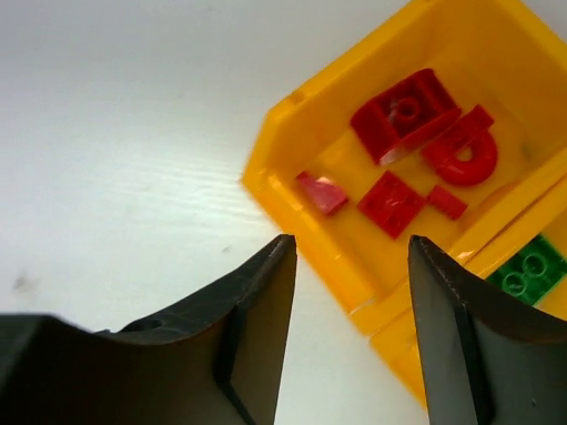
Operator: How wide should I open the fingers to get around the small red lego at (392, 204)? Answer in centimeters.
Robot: I'd estimate 3.1 cm.
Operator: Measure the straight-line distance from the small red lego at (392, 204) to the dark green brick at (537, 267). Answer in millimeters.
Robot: It comes to 92 mm.
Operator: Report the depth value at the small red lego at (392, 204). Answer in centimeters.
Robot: Roughly 26.4 cm from the viewpoint.
